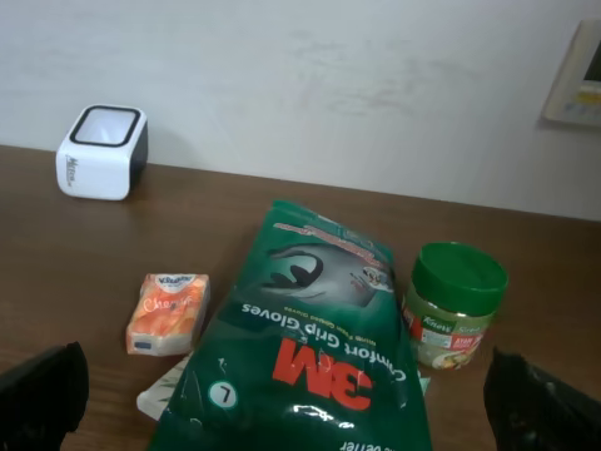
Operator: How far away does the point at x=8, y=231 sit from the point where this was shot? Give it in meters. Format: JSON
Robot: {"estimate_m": 0.415}
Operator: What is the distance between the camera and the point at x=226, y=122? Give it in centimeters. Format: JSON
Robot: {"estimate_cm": 58.8}
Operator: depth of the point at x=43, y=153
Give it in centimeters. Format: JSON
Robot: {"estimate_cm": 59.8}
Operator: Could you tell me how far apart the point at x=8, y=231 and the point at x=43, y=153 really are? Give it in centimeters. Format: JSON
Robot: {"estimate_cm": 23.3}
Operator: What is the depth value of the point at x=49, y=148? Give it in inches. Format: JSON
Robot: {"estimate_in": 24.2}
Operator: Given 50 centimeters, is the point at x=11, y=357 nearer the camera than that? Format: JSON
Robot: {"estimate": true}
